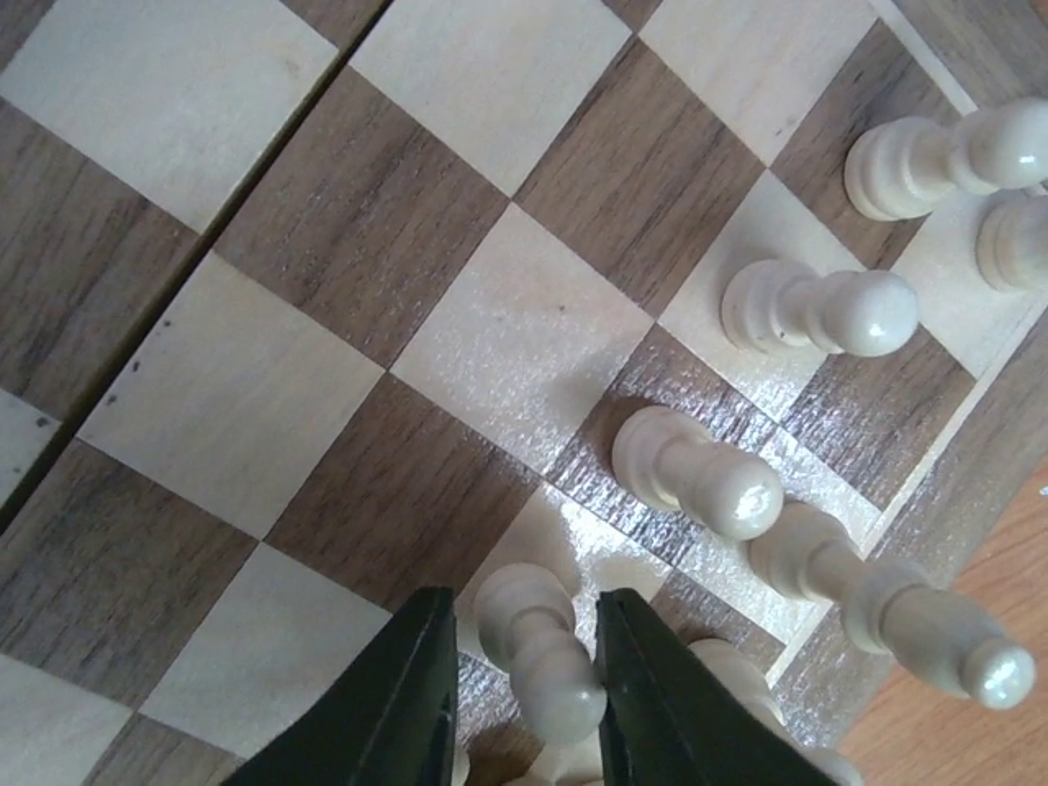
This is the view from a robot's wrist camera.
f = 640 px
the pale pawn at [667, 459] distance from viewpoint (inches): 3.6
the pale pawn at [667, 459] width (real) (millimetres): 11
